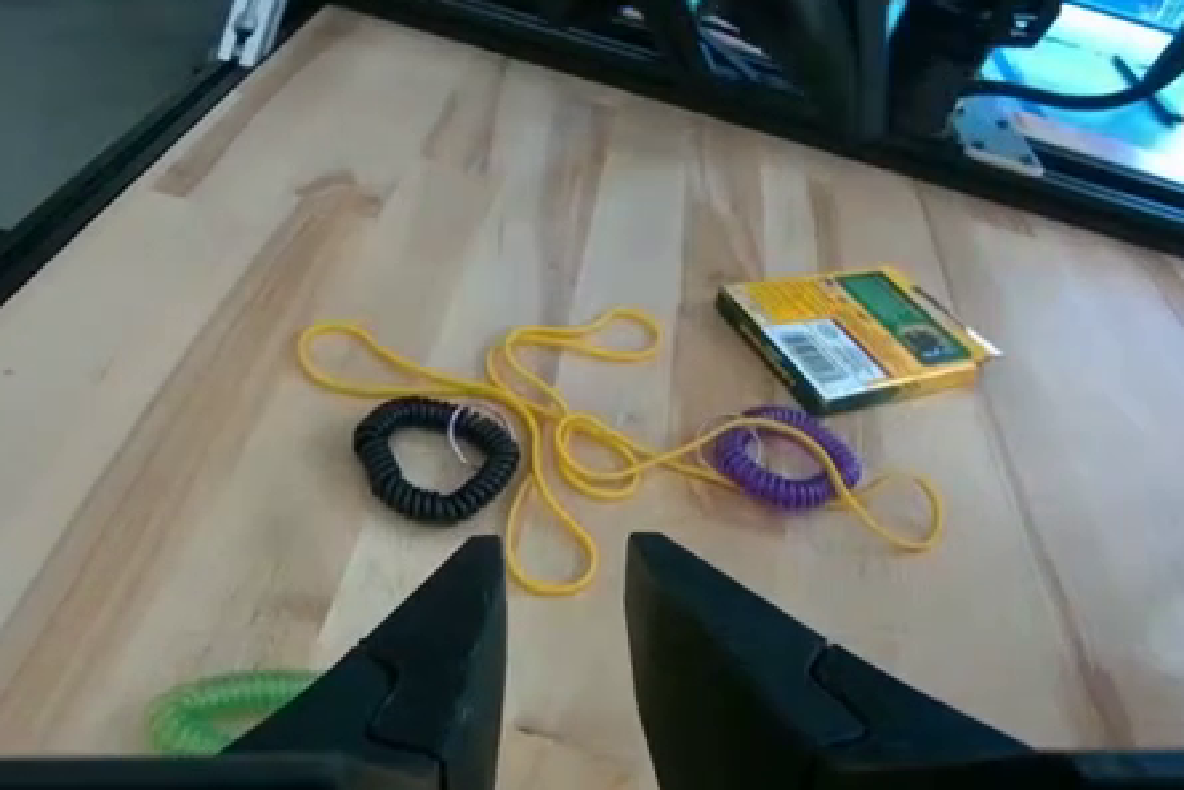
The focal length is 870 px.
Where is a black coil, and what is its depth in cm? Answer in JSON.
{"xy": [408, 413], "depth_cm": 28.3}
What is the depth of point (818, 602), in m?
0.27
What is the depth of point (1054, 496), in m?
0.34
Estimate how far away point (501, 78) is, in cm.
49.4
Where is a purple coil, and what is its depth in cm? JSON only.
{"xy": [786, 493], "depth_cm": 29.7}
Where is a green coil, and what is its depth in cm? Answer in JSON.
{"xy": [206, 711], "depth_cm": 20.3}
